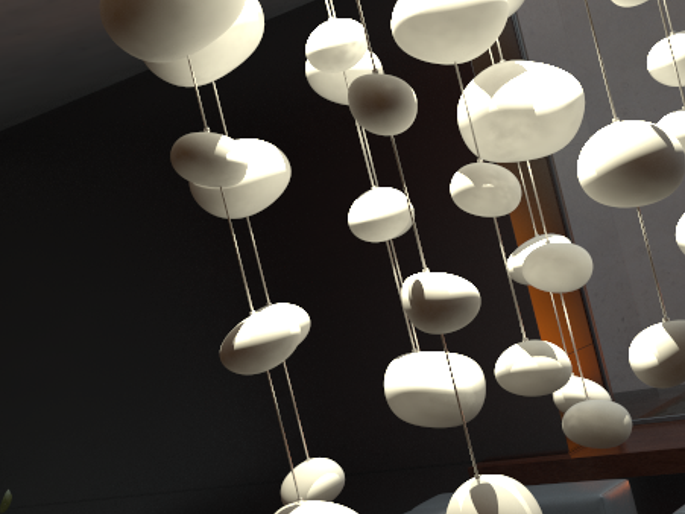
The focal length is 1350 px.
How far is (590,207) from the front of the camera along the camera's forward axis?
21.3 ft

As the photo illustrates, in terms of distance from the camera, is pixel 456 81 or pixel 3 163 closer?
pixel 456 81

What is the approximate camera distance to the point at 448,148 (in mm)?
6366

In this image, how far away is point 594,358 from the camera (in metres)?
6.57

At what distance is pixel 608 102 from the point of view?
636 centimetres

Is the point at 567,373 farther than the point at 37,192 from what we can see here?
No

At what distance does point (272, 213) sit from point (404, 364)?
18.5 feet

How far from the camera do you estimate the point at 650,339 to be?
49.9 inches

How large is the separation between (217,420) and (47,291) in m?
1.54

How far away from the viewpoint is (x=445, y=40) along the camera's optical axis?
1388 millimetres

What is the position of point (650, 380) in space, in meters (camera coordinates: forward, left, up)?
(1.27, -0.29, -0.12)

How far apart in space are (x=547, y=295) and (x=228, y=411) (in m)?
2.13

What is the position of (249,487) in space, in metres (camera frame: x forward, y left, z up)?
(7.58, 0.52, -1.30)

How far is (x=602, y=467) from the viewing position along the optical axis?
603cm

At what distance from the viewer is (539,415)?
6.30m

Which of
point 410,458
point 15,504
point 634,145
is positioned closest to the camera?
point 634,145

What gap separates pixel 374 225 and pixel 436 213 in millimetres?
4983

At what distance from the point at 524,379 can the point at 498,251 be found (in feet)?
16.1

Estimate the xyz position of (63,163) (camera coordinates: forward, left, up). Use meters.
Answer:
(8.09, 1.69, 0.57)

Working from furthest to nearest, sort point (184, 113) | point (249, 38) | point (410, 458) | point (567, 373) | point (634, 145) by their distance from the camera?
1. point (184, 113)
2. point (410, 458)
3. point (249, 38)
4. point (567, 373)
5. point (634, 145)

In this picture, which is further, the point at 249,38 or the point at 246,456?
the point at 246,456

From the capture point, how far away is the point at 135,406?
8.05 metres

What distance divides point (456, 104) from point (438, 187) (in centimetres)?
41
